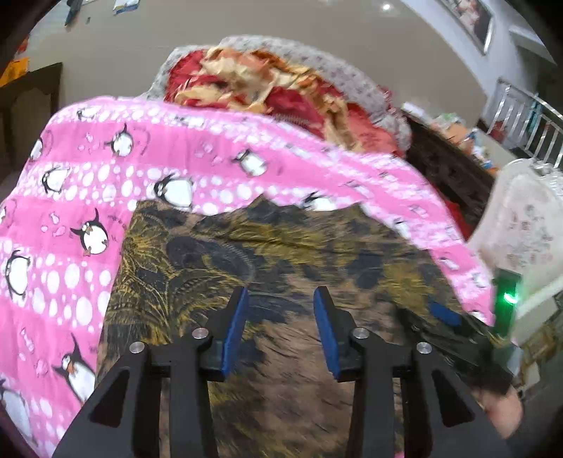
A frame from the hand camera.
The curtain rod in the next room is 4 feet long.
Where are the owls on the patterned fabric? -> The birds printed on the fabric are penguins, not owls.
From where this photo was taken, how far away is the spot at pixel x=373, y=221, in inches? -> The distance from the camera to the spot at pixel x=373, y=221 comes out to 11.9 in.
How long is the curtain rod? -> The curtain rod is 4 feet long.
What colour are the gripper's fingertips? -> The gripper's fingertips are blue.
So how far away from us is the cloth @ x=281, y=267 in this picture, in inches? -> The picture puts the cloth @ x=281, y=267 at a depth of 8.1 in.
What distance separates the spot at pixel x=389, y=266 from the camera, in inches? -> In this image, the depth of the spot at pixel x=389, y=266 is roughly 10.4 in.
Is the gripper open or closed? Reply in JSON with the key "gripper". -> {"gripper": "open"}
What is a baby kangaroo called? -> A joey
